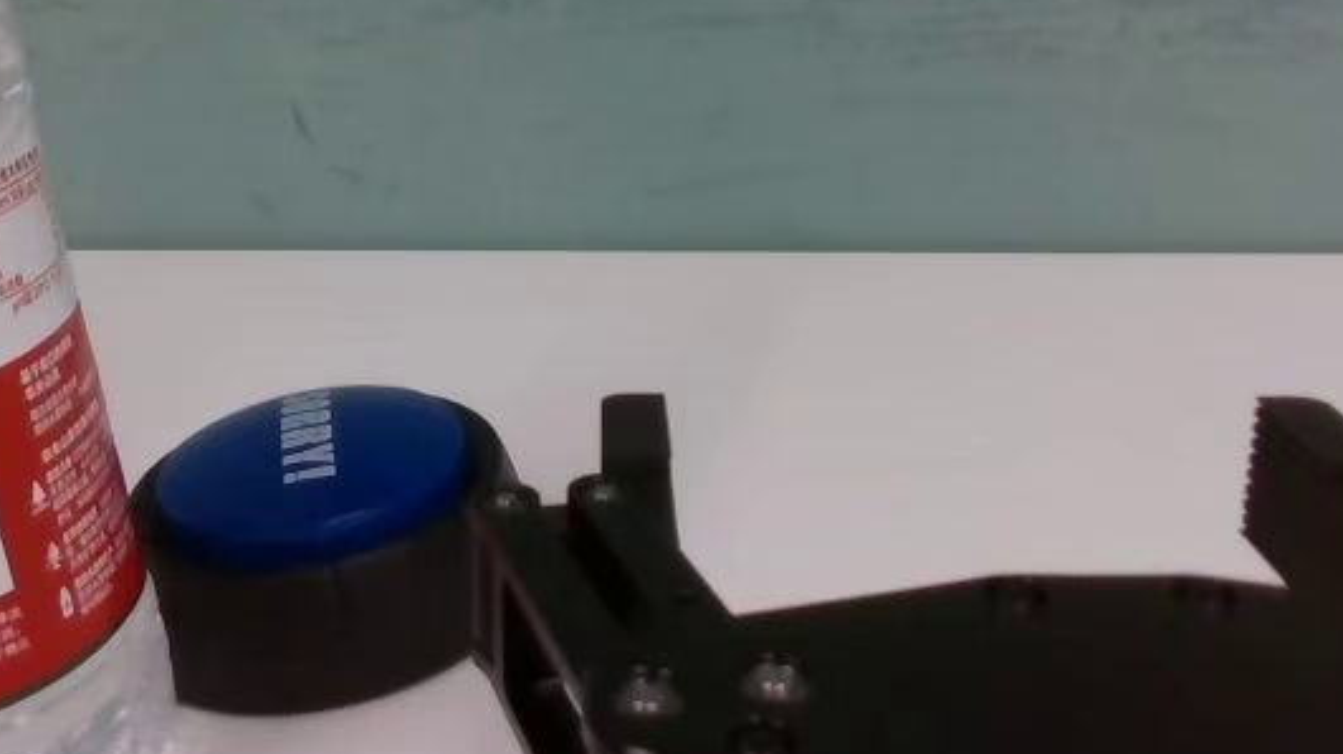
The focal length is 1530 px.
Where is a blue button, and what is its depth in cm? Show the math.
Position in the image: (309, 476)
Edges: (161, 508), (466, 447)
Size in pixels = √((466 - 161)² + (508 - 447)²) = 311 px
Actual size ≈ 6.2 cm
Depth = focal length × actual size / size in pixels = 1530 × 6.2 / 311 = 30.5 cm
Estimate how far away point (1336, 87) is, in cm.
44.5
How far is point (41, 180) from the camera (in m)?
0.249
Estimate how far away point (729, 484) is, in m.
0.368
